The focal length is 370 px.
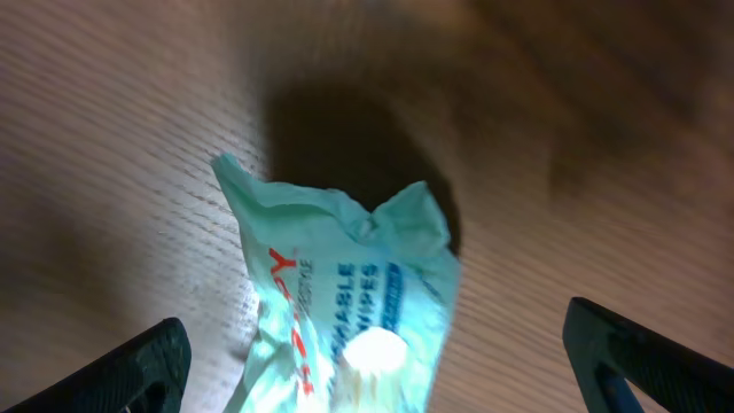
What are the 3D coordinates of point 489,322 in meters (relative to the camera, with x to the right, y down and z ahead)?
(0.049, 0.046, 0.145)

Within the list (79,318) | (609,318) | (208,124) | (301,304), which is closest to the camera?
(609,318)

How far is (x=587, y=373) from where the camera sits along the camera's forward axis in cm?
8.1

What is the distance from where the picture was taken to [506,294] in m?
0.141

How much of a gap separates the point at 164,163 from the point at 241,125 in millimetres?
30

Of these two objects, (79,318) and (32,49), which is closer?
(32,49)

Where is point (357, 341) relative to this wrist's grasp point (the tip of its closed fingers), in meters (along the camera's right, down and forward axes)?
(-0.002, 0.003, 0.009)

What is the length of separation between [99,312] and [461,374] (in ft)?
0.478

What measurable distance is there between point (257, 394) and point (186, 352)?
3.9cm

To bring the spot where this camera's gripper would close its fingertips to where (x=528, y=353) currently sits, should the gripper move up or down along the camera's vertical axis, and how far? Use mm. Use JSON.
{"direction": "down", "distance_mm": 25}

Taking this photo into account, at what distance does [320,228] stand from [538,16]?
93 mm

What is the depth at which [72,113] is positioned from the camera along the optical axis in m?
0.122

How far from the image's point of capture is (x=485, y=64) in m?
0.118

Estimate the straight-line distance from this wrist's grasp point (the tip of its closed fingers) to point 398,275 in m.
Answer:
0.021

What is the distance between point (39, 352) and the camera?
148mm

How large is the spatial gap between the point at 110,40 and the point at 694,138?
193mm

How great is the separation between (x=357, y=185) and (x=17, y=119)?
115mm

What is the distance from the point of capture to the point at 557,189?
0.129 m

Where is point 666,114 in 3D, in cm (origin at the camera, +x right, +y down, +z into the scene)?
(10.1, -3.0, 12.2)

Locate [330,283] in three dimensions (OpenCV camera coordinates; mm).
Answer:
(-9, 21, 101)

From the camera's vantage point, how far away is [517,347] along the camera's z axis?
148mm

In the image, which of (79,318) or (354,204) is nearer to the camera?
(354,204)

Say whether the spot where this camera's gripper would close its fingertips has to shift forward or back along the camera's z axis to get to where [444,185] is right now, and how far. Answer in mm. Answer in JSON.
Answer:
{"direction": "forward", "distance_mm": 34}

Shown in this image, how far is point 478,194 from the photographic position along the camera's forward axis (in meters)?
0.130

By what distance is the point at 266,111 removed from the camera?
122 mm

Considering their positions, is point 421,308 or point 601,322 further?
point 421,308

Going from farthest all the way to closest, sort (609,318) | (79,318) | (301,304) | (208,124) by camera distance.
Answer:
(79,318) > (208,124) > (301,304) > (609,318)
